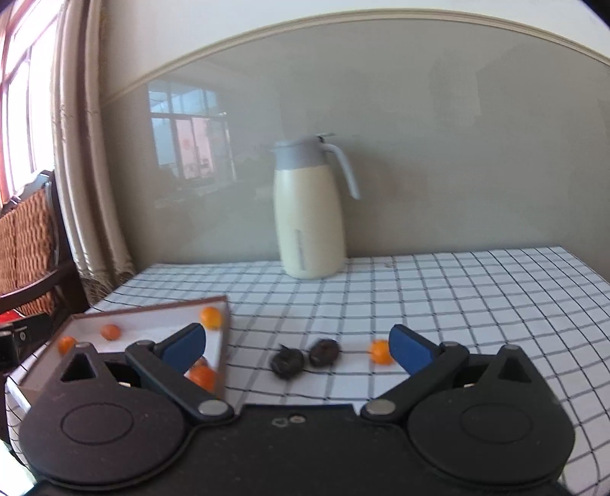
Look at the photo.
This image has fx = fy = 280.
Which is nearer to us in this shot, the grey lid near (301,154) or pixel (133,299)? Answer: the grey lid near (301,154)
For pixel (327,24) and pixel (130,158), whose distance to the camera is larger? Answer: Looks like pixel (130,158).
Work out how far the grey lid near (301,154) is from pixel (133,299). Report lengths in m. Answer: Straight line: 0.470 m.
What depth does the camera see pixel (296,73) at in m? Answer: Around 0.517 m.
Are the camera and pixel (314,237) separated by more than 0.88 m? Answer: nope
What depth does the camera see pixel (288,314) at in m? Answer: Roughly 0.449 m from the viewpoint.
